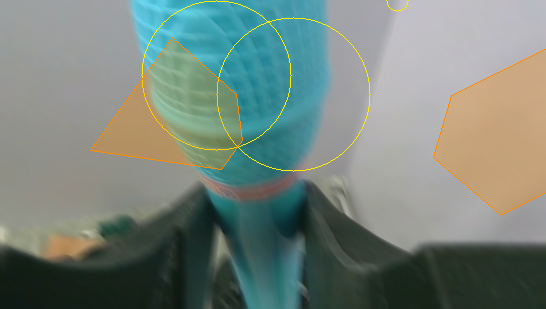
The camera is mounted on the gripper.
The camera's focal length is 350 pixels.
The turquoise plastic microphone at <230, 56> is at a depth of 69 millimeters.
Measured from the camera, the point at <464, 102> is 355 millimeters away.
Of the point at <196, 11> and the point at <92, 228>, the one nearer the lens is the point at <196, 11>.
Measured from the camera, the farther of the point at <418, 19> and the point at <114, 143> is the point at <114, 143>.
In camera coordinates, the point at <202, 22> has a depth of 66 millimeters.
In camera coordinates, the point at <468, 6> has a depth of 328 millimeters.
